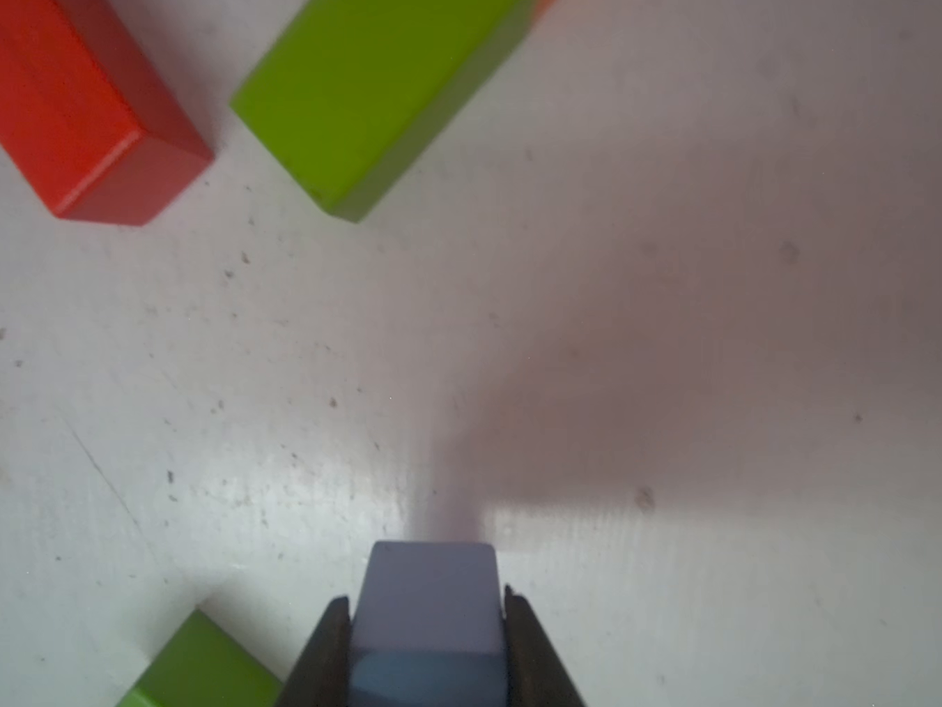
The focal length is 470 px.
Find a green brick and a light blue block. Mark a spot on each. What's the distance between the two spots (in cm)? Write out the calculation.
Green brick: pixel (416, 14), depth: about 9.7 cm
Light blue block: pixel (425, 648), depth: about 7.9 cm
Difference across the image: about 11.2 cm
Depth difference = 9.7 - 7.9 = 1.8 cm
Total distance = sqrt(difference across the image^2 + depth difference^2) = sqrt(11.2^2 + 1.8^2) = 11.3 cm
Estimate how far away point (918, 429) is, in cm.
12.8
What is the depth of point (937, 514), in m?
0.132
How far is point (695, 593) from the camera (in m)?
0.140
